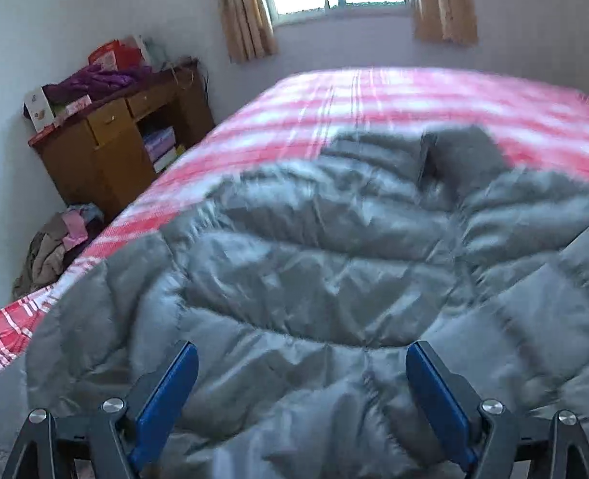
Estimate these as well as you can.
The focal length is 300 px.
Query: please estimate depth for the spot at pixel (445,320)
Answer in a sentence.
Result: The spot at pixel (445,320) sits 155 mm from the camera.
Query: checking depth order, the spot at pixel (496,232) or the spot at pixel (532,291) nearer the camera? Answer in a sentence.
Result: Of the spot at pixel (496,232) and the spot at pixel (532,291), the lower depth value goes to the spot at pixel (532,291).
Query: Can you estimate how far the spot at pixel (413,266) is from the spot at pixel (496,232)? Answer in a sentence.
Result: The vector from the spot at pixel (496,232) to the spot at pixel (413,266) has a length of 76 mm.
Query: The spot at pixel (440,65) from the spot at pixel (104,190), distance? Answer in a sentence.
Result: Between the spot at pixel (440,65) and the spot at pixel (104,190), the distance is 2081 mm.
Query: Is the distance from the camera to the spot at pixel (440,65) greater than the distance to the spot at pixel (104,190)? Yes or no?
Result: Yes.
